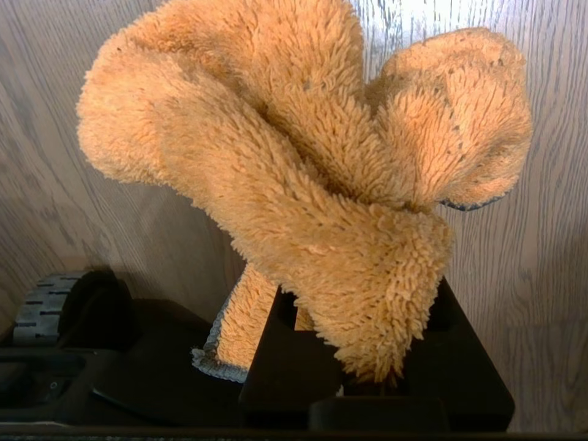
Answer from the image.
Can you tell if the spot at <105, 282> is more than 20 cm away from the camera?
[A] Yes [B] No
=> [A]
At what distance from the camera does the spot at <517, 208> appear?
[A] 175 cm [B] 88 cm [C] 44 cm
=> [C]
depth of the spot at <32, 257>
[A] 30 cm [B] 54 cm
=> [B]
